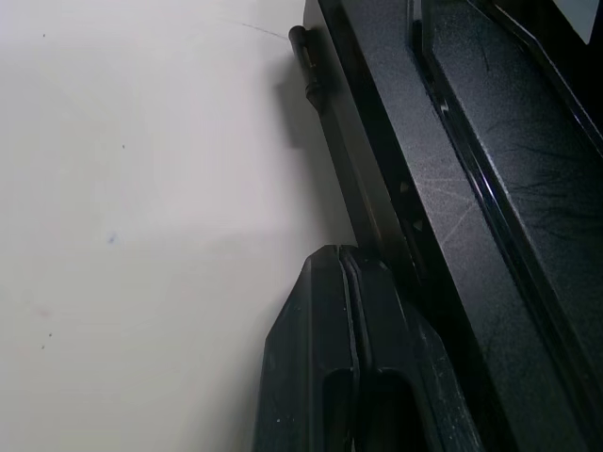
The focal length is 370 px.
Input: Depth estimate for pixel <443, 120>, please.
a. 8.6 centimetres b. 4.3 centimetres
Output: a
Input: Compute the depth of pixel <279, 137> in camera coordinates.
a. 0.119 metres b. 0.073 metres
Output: a
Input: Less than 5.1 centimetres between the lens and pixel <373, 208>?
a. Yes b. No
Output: b
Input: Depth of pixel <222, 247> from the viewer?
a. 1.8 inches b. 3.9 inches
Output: b
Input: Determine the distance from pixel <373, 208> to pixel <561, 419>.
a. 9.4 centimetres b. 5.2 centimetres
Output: b
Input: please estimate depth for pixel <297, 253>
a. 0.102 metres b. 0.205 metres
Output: a
